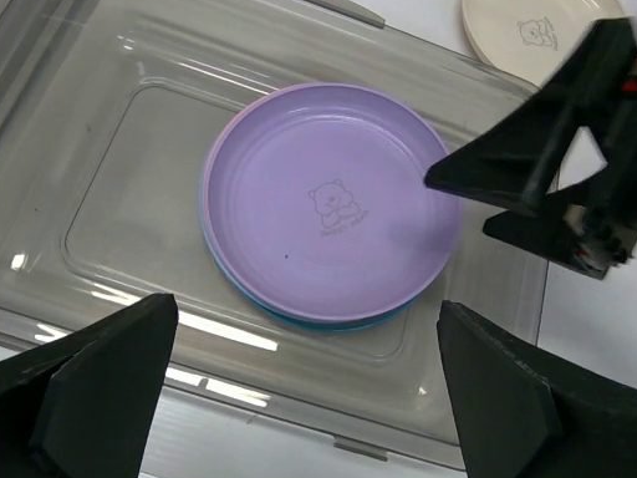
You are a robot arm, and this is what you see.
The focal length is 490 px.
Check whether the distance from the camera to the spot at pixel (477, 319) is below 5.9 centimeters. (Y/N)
N
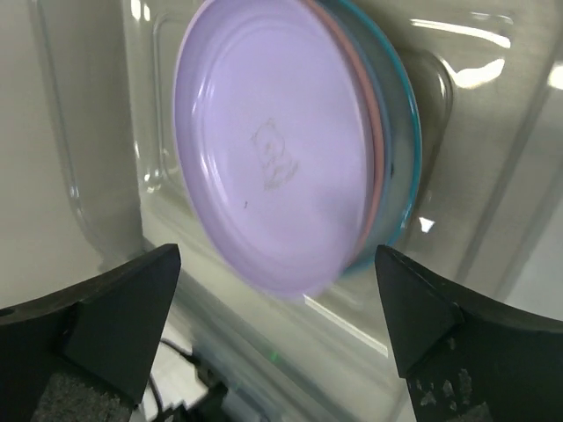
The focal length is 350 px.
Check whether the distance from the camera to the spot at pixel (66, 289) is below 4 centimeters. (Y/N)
N
